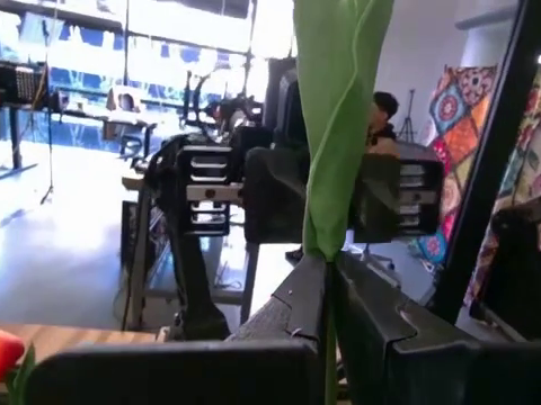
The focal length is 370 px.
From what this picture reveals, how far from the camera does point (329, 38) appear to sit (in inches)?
4.09

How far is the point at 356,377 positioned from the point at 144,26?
177.46 inches

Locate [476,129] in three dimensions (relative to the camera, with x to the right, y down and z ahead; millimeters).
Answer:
(1616, -571, 2755)

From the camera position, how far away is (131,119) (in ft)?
12.304

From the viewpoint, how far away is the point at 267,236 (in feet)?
0.739

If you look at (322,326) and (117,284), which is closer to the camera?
(322,326)

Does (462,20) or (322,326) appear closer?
(322,326)

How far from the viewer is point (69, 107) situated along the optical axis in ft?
12.296

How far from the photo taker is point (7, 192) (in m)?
3.554

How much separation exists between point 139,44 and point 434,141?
3166 millimetres

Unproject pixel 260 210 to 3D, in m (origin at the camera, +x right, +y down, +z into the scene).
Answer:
(-0.005, 0.005, 0.225)

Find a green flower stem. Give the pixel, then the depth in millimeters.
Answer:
(328,169), 105 millimeters

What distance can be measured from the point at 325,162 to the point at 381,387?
0.062 metres

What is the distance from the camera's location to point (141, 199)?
1.858 m

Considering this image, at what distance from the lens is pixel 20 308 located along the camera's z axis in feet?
6.751

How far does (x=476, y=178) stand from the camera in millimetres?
462

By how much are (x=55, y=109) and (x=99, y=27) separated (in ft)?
3.100
